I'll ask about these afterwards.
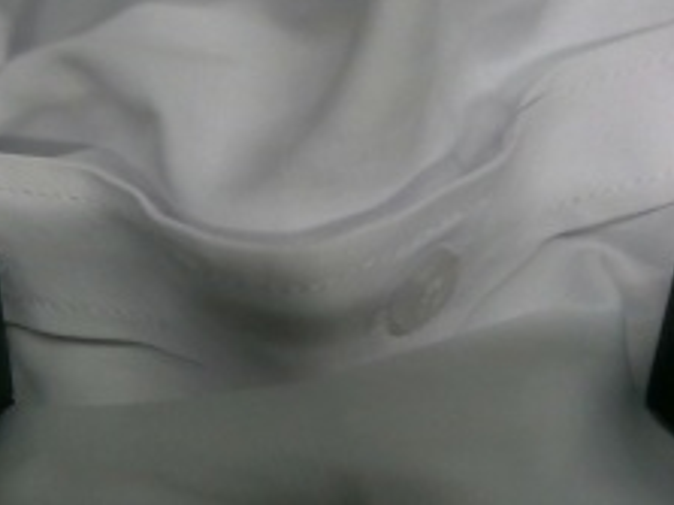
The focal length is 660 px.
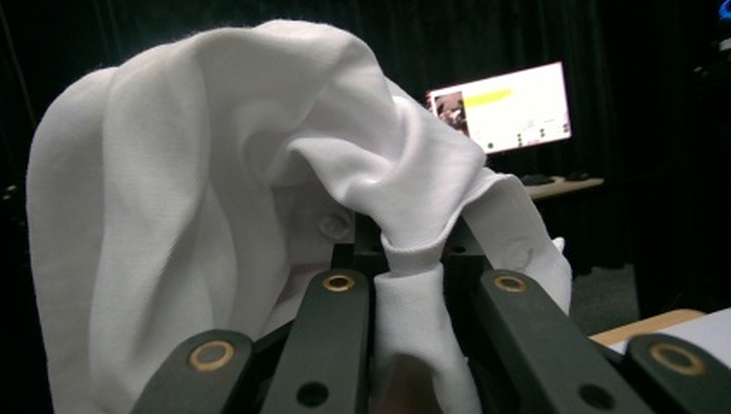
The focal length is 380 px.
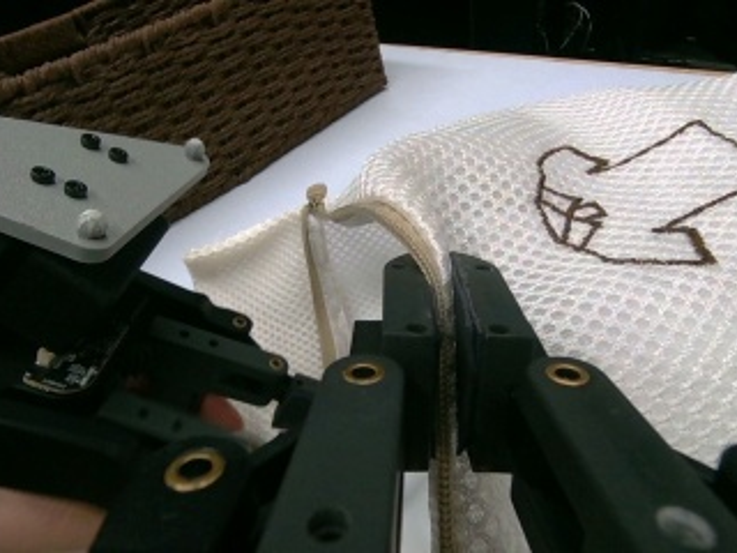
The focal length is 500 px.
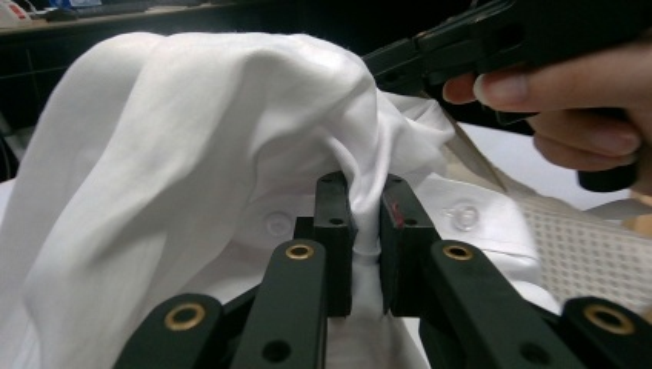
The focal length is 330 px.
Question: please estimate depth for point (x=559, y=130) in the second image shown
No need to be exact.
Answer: 1753mm

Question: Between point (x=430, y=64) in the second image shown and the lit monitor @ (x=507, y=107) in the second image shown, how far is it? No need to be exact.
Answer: 530mm

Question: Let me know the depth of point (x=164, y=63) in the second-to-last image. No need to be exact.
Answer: 329mm

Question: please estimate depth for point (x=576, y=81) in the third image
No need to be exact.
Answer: 408mm

